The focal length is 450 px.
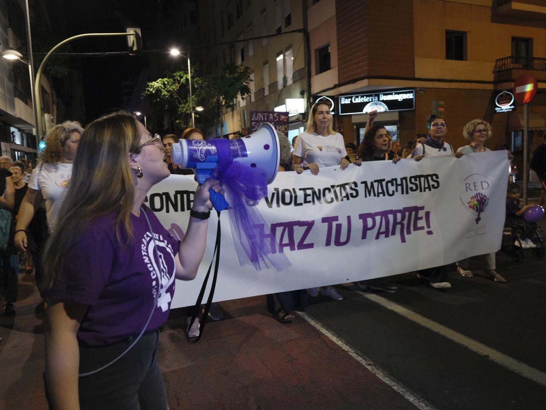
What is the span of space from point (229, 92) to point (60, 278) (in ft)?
86.0

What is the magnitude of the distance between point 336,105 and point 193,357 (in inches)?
674

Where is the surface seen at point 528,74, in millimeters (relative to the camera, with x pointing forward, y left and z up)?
(8130, -4568, 2338)

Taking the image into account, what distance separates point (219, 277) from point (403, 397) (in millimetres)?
1933

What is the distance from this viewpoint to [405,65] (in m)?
18.4

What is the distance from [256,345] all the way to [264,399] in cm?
89

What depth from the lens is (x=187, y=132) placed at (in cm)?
492

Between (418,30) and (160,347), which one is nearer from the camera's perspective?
(160,347)

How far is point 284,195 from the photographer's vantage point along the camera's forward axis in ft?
14.3

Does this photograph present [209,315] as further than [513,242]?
No

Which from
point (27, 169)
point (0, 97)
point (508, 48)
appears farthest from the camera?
point (508, 48)

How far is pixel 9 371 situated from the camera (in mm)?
3563

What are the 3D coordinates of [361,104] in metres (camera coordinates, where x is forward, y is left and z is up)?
(19.02, -3.75, 4.27)

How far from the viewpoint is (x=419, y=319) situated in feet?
14.0

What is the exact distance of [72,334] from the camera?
4.25ft

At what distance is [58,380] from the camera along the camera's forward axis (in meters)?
1.27

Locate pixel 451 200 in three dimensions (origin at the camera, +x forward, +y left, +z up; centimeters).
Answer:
(522, -206, 6)

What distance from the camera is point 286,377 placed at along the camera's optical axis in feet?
10.6

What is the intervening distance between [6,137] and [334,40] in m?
16.6

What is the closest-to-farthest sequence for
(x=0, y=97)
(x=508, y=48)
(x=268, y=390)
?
(x=268, y=390), (x=0, y=97), (x=508, y=48)

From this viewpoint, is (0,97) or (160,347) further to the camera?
(0,97)

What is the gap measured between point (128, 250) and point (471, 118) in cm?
2095

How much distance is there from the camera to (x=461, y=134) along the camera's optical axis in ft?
63.2
